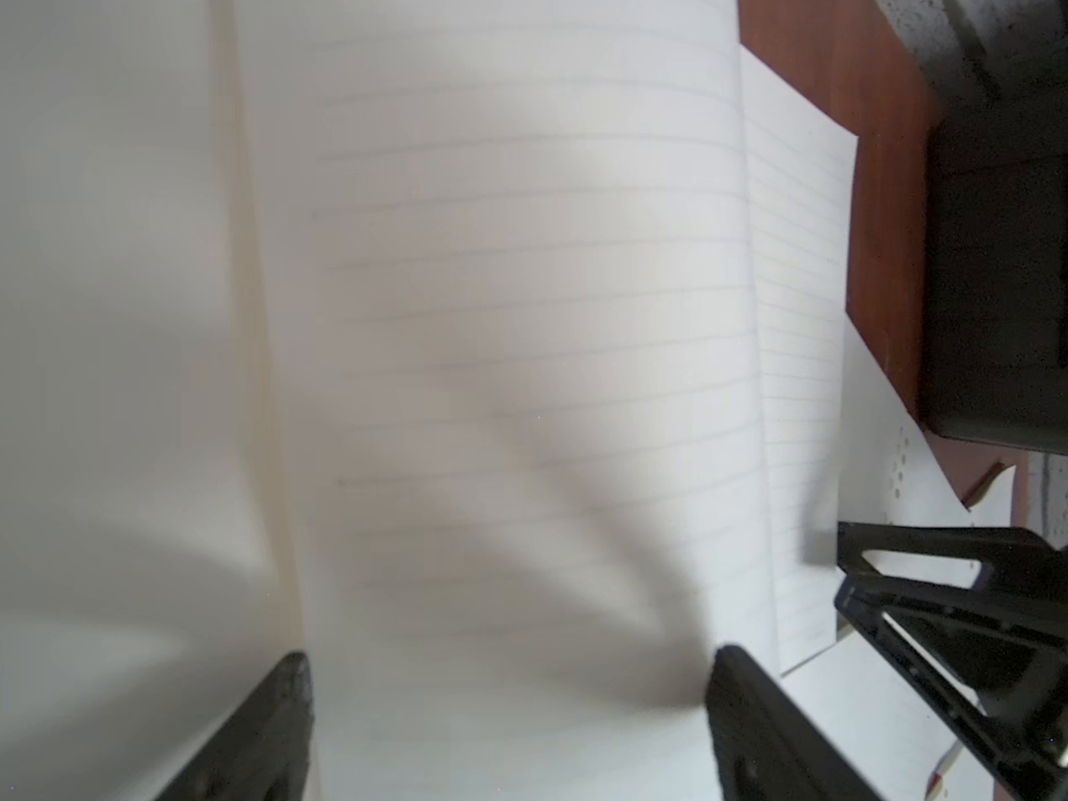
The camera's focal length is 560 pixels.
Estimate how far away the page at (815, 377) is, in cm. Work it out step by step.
Physical size: about 22.7 cm
Edges: (797, 92), (833, 638)
Apparent size = sqrt((833 - 797)^2 + (638 - 92)^2) = 547 px
Distance from the camera = focal length * physical size / apparent size = 560 * 22.7 / 547 = 23.2 cm
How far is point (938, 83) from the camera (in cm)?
39.3
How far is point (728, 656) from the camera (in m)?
0.088
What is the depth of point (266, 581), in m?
0.101
